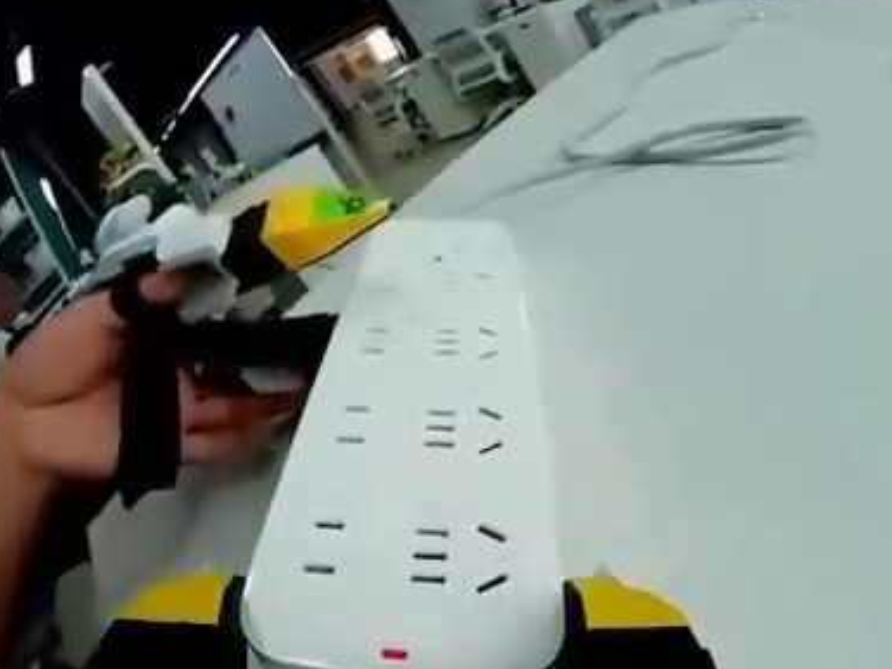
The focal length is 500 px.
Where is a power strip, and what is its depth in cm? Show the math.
Location: (416, 456)
Endpoints: (287, 459), (550, 470)
Span in the image = √((550 − 287)² + (470 − 459)²) = 263 px
Actual span ≈ 6.6 cm
Depth = focal length × actual span ÷ span in the image = 500 × 6.6 ÷ 263 = 12.5 cm
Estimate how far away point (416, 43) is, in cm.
539.8
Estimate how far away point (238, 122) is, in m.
2.473
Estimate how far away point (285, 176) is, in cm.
183.9
